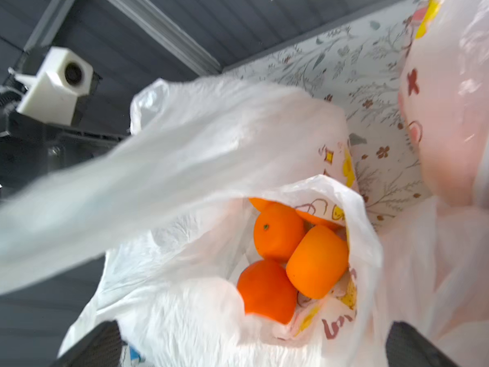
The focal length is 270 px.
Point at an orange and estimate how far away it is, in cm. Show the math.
Location: (269, 293)
Endpoints: (238, 280), (297, 298)
Apparent size = √((297 − 238)² + (298 − 280)²) = 62 px
Actual size ≈ 7.1 cm
Depth = focal length × actual size ÷ apparent size = 270 × 7.1 ÷ 62 = 30.9 cm
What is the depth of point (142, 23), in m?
0.699
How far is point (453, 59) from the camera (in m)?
0.195
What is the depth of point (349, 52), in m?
0.452
